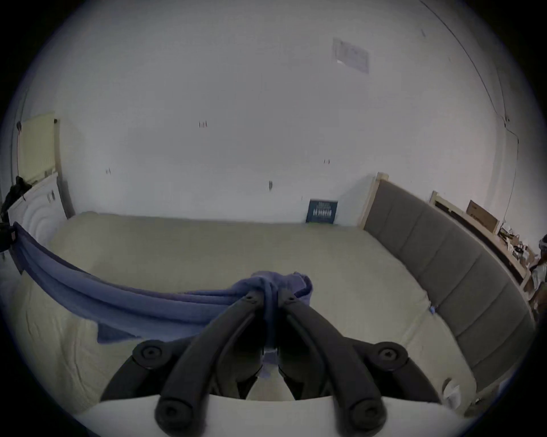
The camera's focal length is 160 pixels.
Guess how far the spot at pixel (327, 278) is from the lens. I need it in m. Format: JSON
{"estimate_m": 0.49}
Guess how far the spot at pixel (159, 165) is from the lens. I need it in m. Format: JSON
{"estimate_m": 0.64}
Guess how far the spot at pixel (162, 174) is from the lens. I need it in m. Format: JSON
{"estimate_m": 0.66}
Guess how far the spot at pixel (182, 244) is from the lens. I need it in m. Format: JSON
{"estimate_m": 0.56}
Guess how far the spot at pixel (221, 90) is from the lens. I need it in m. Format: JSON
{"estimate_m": 0.53}
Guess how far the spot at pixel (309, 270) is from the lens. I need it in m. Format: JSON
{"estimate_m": 0.52}
